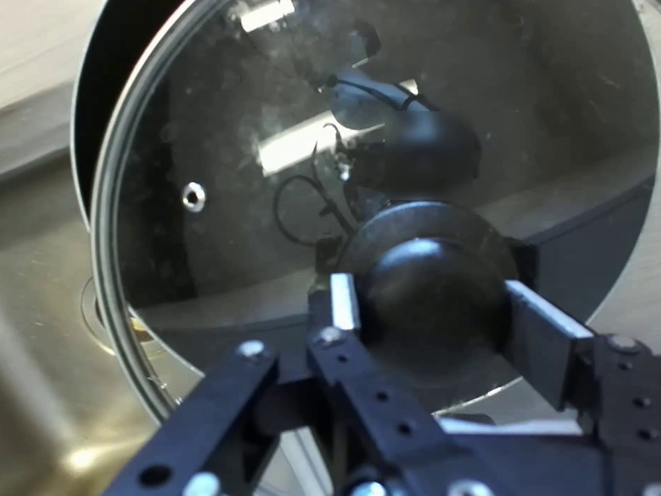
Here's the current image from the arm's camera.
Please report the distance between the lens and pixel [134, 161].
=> 7.9 inches
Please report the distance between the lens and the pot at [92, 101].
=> 8.0 inches
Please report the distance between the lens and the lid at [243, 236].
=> 8.1 inches
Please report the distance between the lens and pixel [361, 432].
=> 3.6 inches
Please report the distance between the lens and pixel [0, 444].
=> 22.6 inches
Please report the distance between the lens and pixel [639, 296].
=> 13.4 inches
